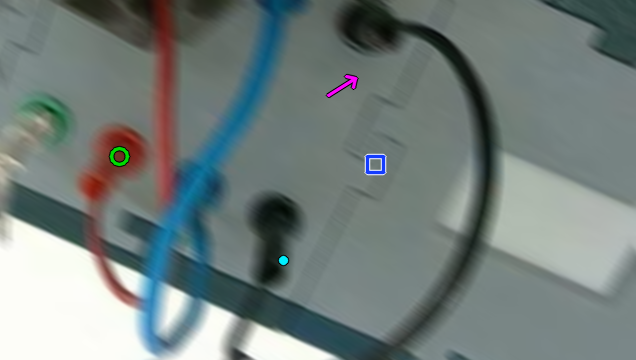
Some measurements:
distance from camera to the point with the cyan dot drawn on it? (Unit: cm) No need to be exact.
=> About 17 cm from the camera.
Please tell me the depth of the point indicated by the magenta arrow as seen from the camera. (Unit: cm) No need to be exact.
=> It's about 18 cm away.
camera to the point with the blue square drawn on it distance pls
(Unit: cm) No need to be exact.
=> Estimated at 19 cm.
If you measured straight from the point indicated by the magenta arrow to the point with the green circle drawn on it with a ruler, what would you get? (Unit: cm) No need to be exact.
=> 6 cm
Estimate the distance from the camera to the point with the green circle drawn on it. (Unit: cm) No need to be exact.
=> The camera is 17 cm from the point with the green circle drawn on it.
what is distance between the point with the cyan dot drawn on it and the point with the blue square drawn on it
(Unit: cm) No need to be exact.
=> Approximately 4 cm.
